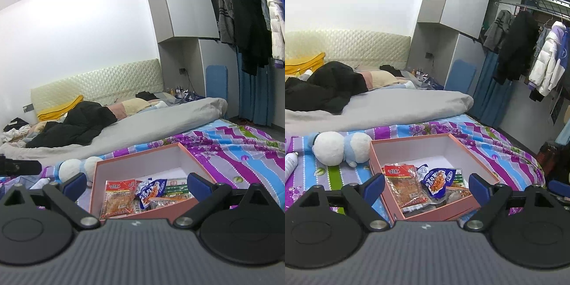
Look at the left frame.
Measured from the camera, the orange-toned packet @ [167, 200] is 39.7 cm away.
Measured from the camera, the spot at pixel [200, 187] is 11.0 cm away.
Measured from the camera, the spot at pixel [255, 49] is 98.9 cm away.
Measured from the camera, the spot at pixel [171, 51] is 203.5 cm away.
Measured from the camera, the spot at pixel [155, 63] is 203.8 cm away.
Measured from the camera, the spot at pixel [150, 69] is 204.2 cm away.
